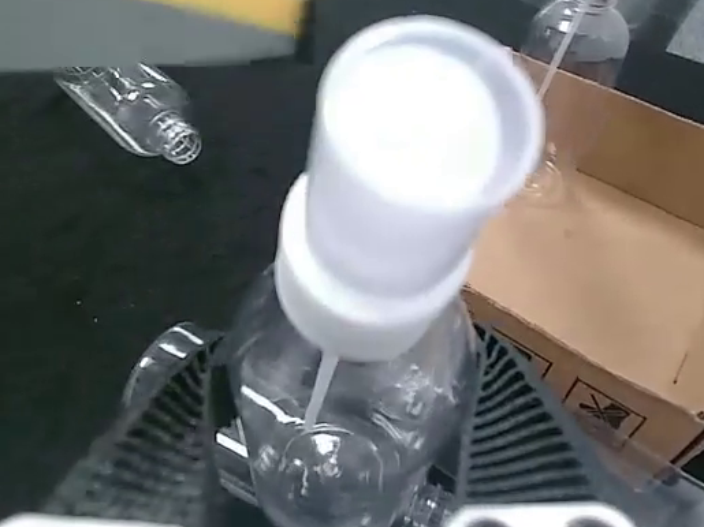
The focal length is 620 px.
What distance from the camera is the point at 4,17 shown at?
8.8 cm

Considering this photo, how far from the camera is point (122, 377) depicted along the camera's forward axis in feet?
0.755

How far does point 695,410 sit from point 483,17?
309 mm

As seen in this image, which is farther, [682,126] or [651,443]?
[682,126]

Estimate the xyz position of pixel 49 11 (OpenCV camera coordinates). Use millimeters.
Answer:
(-44, -37, 90)

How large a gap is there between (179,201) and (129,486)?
213 mm

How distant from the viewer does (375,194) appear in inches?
2.44

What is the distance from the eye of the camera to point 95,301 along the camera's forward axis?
249 millimetres

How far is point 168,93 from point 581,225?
0.207m

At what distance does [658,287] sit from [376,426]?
8.28 inches

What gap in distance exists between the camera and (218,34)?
106 mm

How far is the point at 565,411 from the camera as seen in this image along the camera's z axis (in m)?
0.097

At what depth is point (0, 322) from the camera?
0.241m

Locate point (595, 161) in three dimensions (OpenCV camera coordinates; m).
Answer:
(0.122, -0.051, 0.311)

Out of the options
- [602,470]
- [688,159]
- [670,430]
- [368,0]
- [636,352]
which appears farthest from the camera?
[368,0]

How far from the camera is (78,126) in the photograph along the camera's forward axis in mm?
314

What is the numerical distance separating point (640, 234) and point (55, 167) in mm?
279

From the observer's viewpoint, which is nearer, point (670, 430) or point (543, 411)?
point (543, 411)

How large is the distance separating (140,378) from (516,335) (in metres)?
0.121

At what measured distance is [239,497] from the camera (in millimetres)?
204

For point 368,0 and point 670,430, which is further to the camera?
point 368,0

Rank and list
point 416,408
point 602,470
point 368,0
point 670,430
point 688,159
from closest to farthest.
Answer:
point 602,470 → point 416,408 → point 670,430 → point 688,159 → point 368,0

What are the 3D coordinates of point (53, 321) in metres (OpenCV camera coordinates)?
(-0.115, 0.022, 0.242)
